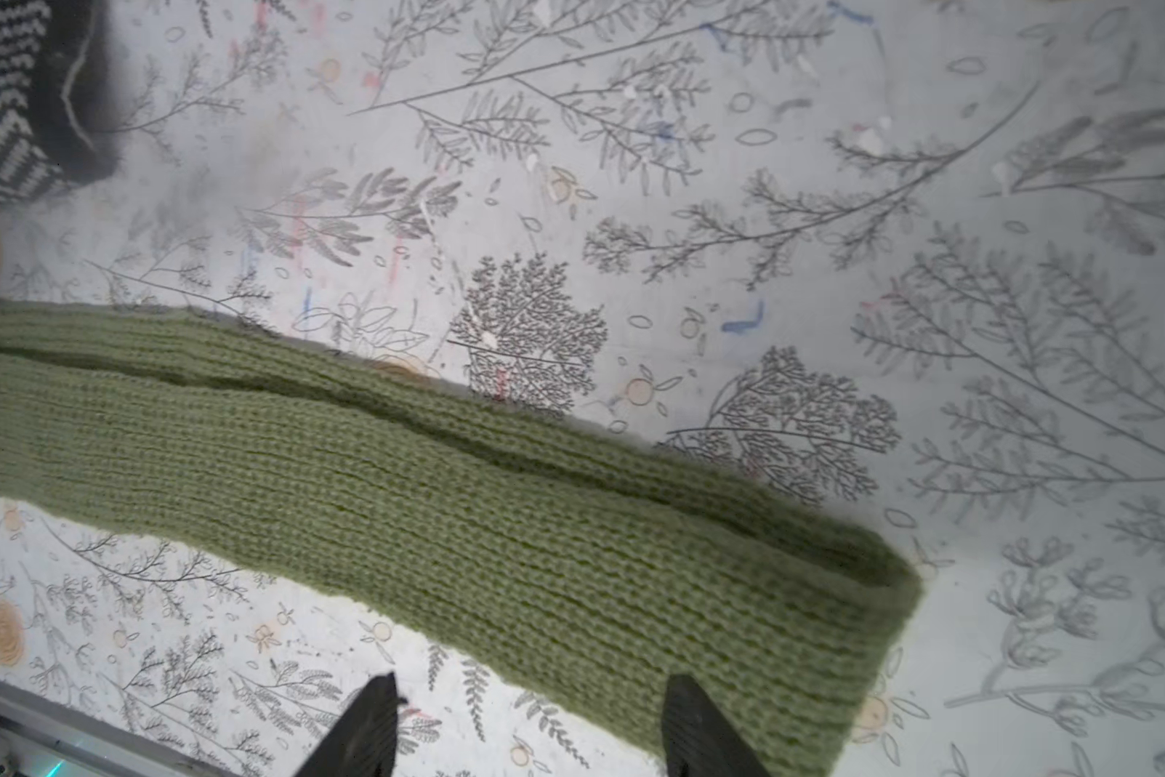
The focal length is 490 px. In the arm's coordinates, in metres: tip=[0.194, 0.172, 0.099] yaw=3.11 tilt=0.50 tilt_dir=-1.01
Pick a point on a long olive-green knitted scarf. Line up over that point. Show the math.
Long olive-green knitted scarf: at (602, 564)
Going straight down, the gripper lands at: (596, 571)
Gap right in the picture ≈ 0.002 m
Gap up in the picture ≈ 0.003 m
Picture right, in the arm's axes = (cos(yaw), sin(yaw)) = (cos(3.11), sin(3.11)) = (-1.000, 0.032)
Picture up, in the arm's axes = (-sin(yaw), cos(yaw)) = (-0.032, -1.000)
Move = gap right × picture right + gap up × picture up = 0.002 × (-1.000, 0.032) + 0.003 × (-0.032, -1.000) = (-0.002, -0.003) m
Goal = tip + move = (0.194, 0.172) + (-0.002, -0.003) = (0.192, 0.169) m
Length of the move = √((-0.002)² + (-0.003)²) = 0.004 m
Lined up before moving (within 0.02 m)? 0.004 < 0.02, so yes
